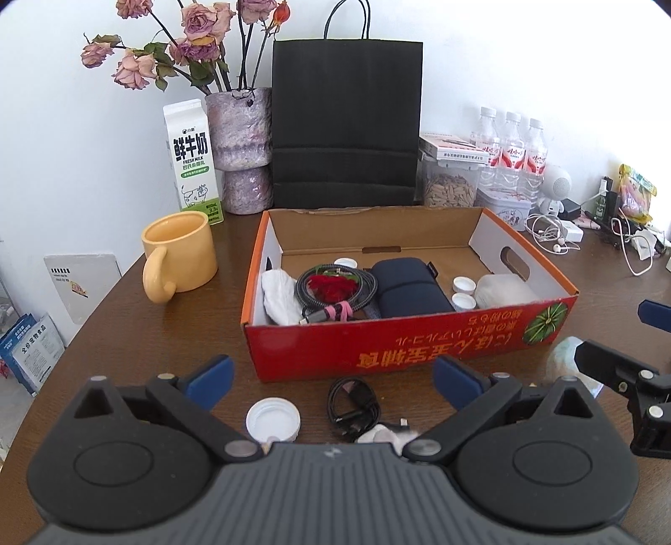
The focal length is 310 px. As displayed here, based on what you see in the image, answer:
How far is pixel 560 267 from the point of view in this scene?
1.435 feet

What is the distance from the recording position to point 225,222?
1.839ft

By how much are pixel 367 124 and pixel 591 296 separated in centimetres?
46.7

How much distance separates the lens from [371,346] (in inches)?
9.79

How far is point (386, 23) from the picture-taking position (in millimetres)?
453

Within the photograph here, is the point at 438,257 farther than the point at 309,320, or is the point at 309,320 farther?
the point at 438,257

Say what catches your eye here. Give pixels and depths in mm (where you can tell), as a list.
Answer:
- cardboard box [402, 335]: 245 mm
- smooth dark wood-look table [126, 318]: 334 mm
- braided cable [335, 289]
- glazed yellow mug [180, 255]: 351 mm

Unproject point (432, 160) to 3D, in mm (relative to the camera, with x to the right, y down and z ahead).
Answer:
(170, -207, 495)

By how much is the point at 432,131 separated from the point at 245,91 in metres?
0.379

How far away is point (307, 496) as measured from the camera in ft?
0.148

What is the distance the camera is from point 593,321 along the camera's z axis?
320 mm

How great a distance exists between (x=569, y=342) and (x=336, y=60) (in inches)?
20.39

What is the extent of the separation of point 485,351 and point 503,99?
0.559 metres

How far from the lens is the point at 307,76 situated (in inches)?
17.57

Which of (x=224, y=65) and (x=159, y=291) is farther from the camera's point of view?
(x=224, y=65)

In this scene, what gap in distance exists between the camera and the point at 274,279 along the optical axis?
1.020 ft

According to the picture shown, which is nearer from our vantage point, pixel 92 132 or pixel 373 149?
pixel 373 149

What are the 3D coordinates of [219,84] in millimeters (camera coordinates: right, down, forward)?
(-196, -338, 437)
